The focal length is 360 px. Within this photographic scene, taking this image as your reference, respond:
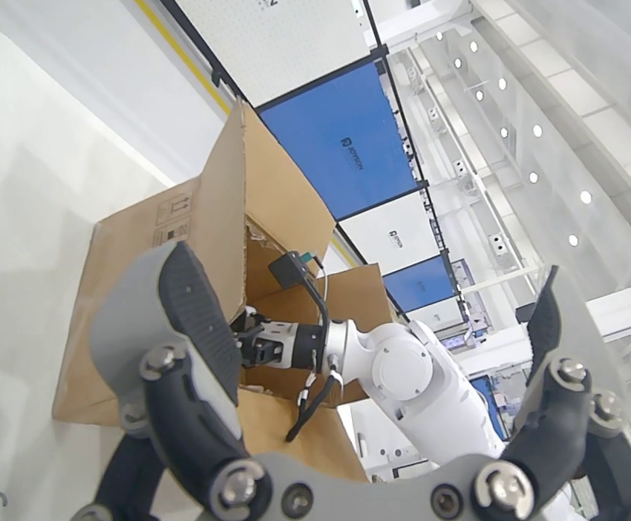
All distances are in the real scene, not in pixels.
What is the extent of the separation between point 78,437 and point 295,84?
2.557 metres

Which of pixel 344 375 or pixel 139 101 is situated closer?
pixel 344 375

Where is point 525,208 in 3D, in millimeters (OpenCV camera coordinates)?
(4028, -995, 6291)

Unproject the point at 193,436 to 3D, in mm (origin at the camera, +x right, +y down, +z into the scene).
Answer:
(-24, 35, 74)

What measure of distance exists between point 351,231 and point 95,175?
3387mm

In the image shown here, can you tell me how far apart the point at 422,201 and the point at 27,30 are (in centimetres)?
307.2

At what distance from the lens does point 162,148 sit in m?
1.703

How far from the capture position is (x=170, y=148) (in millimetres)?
1760

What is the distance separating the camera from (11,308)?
0.367 metres

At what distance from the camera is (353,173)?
3196 mm

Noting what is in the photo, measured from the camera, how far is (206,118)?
2153 millimetres

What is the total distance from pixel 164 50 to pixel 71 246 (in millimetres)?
1999

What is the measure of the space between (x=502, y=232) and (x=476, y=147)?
1812 millimetres

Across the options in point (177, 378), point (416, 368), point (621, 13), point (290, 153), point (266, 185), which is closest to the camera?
point (177, 378)

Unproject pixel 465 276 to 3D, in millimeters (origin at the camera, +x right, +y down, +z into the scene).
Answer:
(2782, 302, 6295)

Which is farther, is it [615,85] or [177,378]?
[615,85]

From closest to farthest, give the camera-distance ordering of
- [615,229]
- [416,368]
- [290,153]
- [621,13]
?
[416,368]
[290,153]
[621,13]
[615,229]

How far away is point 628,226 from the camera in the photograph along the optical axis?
441.3 cm

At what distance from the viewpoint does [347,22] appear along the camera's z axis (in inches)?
85.84

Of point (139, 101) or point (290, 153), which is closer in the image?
point (139, 101)

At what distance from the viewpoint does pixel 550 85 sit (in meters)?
4.793

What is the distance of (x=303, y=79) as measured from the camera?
2.481 meters

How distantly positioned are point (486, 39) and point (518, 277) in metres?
4.438
